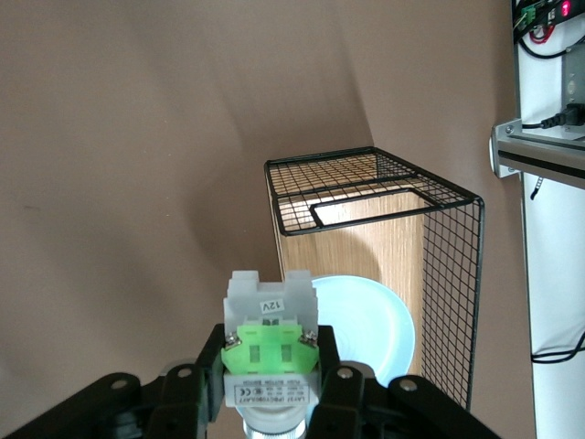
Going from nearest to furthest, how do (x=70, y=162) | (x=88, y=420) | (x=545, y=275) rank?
(x=88, y=420) < (x=70, y=162) < (x=545, y=275)

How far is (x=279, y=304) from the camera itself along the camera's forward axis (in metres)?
0.141

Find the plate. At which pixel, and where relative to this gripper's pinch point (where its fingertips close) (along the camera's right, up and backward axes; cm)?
(366, 319), offset (9.0, -4.5, -22.9)

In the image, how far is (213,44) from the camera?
0.432m

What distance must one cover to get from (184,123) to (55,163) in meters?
0.175

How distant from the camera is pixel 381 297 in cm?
38.2

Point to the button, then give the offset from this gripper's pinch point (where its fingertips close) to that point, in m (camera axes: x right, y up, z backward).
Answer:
[271, 384], offset (0.001, 0.000, 0.027)

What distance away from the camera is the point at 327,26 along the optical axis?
1.446 ft

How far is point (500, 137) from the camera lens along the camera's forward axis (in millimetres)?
511

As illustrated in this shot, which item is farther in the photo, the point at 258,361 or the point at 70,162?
the point at 70,162

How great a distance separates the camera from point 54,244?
492 millimetres

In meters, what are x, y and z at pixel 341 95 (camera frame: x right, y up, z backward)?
(0.061, 0.171, -0.472)

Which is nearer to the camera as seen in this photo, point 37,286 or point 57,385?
point 37,286

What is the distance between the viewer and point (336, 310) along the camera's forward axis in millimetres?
384

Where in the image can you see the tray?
(374,210)

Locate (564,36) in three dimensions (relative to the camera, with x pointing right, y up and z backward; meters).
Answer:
(0.369, 0.257, -0.484)

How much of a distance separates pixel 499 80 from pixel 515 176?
5.84 inches

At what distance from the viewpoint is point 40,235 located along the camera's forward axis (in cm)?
48.5

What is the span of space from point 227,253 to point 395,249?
0.256 metres

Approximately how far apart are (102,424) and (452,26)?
54.4 cm
